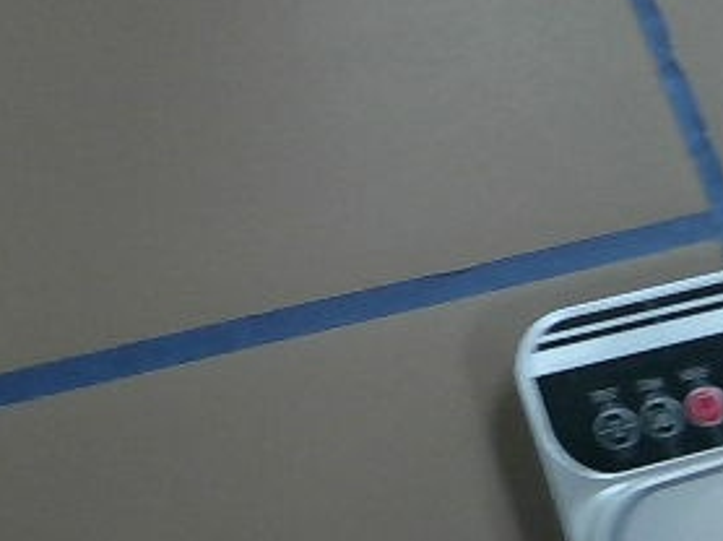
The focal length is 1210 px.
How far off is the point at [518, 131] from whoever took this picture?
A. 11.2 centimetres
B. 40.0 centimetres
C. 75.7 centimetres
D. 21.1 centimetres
B
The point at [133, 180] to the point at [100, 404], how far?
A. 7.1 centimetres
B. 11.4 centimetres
A
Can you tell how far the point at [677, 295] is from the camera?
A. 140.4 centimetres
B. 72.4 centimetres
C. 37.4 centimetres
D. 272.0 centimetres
C
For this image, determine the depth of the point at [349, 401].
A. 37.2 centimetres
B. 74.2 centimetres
A
